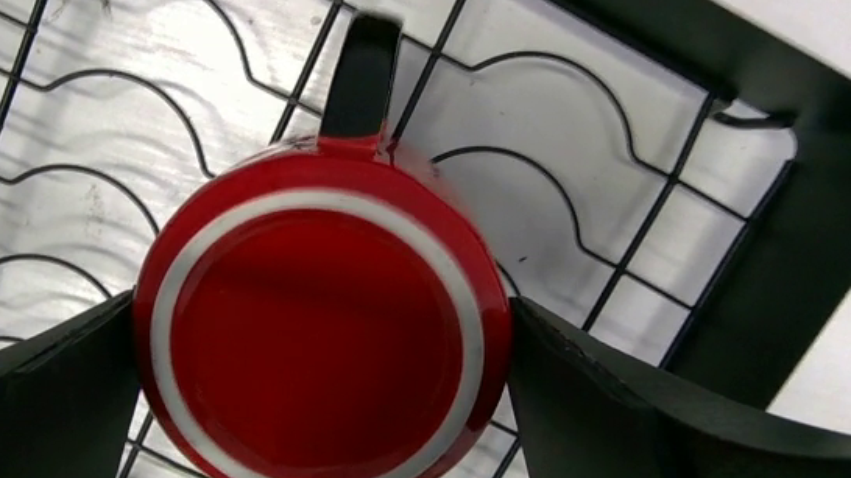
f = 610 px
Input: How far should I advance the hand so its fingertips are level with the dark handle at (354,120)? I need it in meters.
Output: 0.018 m along the approach axis.
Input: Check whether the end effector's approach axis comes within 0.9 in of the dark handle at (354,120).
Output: No.
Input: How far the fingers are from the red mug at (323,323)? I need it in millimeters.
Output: Roughly 25 mm.
